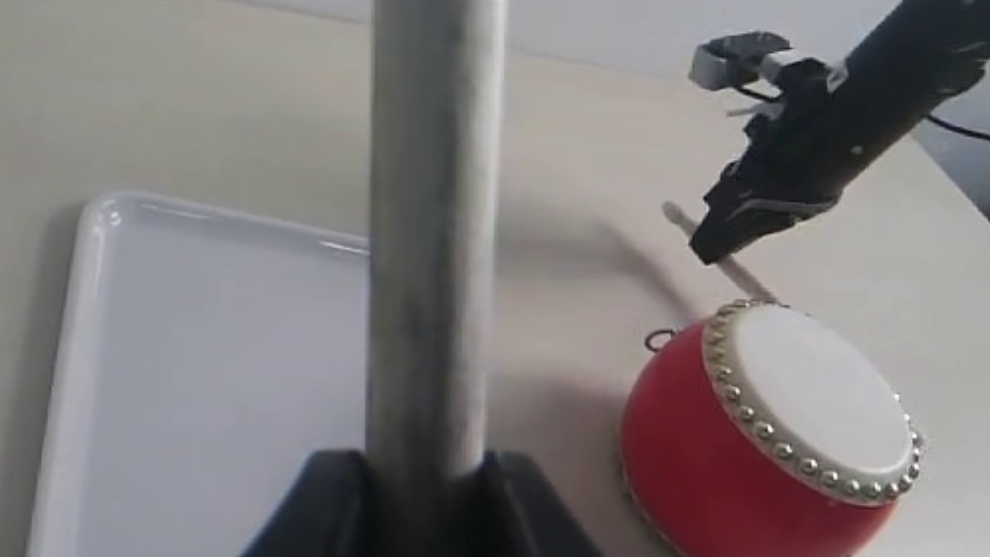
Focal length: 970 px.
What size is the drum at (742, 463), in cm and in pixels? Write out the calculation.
Real span ≈ 14.5 cm
Edges: (680, 554), (834, 333)
Apparent span = √((834 - 680)² + (554 - 333)²) = 269 px
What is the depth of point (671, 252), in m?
0.72
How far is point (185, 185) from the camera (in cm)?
56.6
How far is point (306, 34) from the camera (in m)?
0.73
